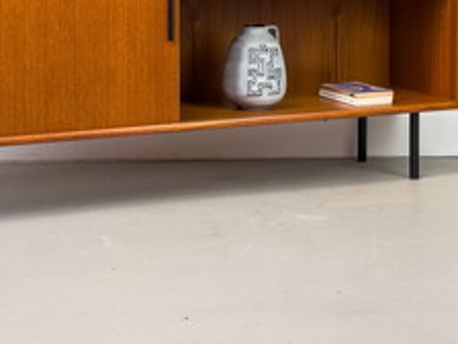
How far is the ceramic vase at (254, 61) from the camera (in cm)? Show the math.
Opposite edges: (254, 24), (254, 109)
Real size ≈ 26.4 cm
Size in the image = 109 − 24 = 85 px
Focal length ≈ 1360 px
Distance from the camera = focal length × real size / size in the image = 1360 × 26.4 / 85 = 422.4 cm
